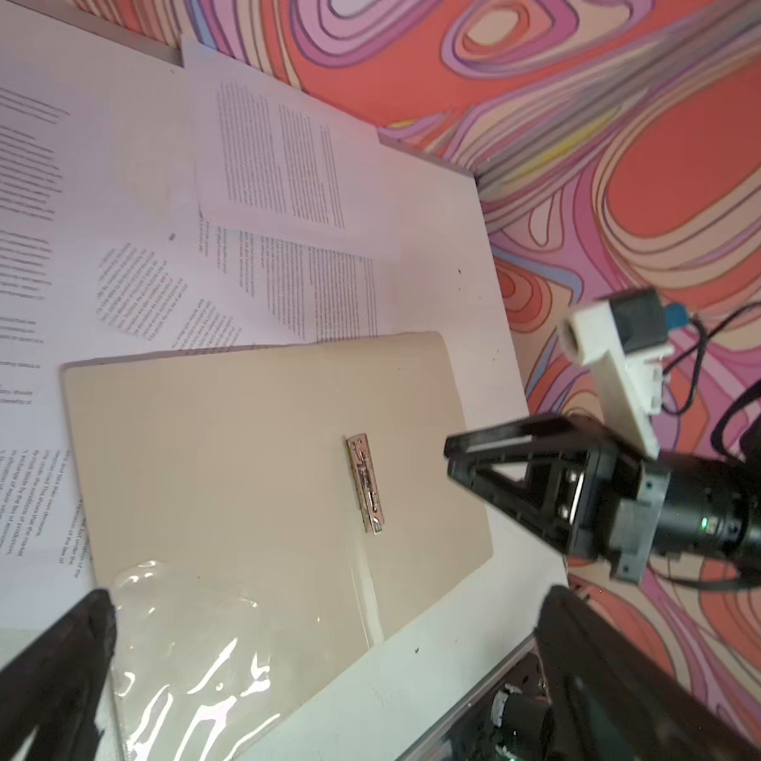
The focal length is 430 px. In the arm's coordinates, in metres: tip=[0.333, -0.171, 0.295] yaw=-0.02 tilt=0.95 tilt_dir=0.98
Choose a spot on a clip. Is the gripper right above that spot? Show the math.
Clip: at (359, 445)
Spot straight below the gripper: (82, 545)
Error right in the image ~ 0.272 m
Error up in the image ~ 0.089 m
Image right, in the arm's axes = (cos(yaw), sin(yaw)) = (cos(-0.02), sin(-0.02)) = (1.000, -0.020)
Image up, in the arm's axes = (-sin(yaw), cos(yaw)) = (0.020, 1.000)
Move = error right * image right + error up * image up = 0.272 * (1.000, -0.020) + 0.089 * (0.020, 1.000) = (0.274, 0.084) m
New position = tip + move = (0.333, -0.171) + (0.274, 0.084) = (0.607, -0.087) m
Length of the move = sqrt(0.274**2 + 0.084**2) = 0.287 m
Lined up (within 0.02 m)? 0.287 >= 0.02, so no
